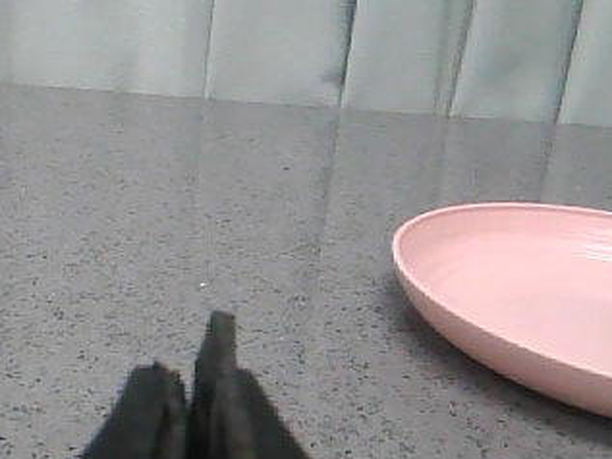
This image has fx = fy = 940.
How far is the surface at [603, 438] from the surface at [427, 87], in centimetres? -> 51.5
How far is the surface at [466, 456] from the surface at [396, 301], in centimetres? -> 12.2
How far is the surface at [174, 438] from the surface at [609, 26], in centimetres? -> 79.1
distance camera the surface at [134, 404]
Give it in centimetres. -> 10.8
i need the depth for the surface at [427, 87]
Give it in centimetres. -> 81.9
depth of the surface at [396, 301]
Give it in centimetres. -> 43.2
